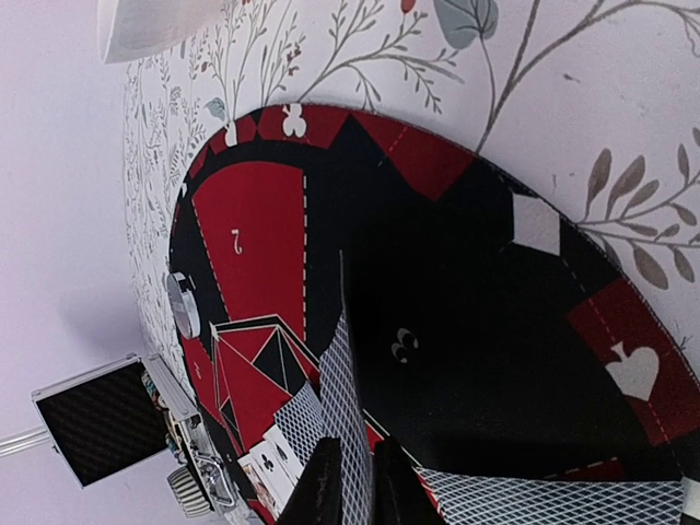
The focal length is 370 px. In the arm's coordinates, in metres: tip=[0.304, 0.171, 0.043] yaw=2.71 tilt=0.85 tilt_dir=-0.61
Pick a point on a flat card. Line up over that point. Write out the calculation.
Flat card: pixel (547, 498)
Where the gripper would land: (430, 399)
Offset right in the image ≈ 0.048 m
Offset up in the image ≈ -0.012 m
Image right, in the arm's axes = (cos(yaw), sin(yaw)) = (cos(2.71), sin(2.71)) = (-0.908, 0.418)
Image up, in the arm's axes = (-sin(yaw), cos(yaw)) = (-0.418, -0.908)
Move = offset right × image right + offset up × image up = 0.048 × (-0.908, 0.418) + (-0.012) × (-0.418, -0.908) = (-0.039, 0.031) m
Goal = tip + move = (0.304, 0.171) + (-0.039, 0.031) = (0.265, 0.202) m
Distance to move = √((-0.039)² + 0.031²) = 0.050 m
Already lined up (within 0.02 m)? 0.050 ≥ 0.02, so no
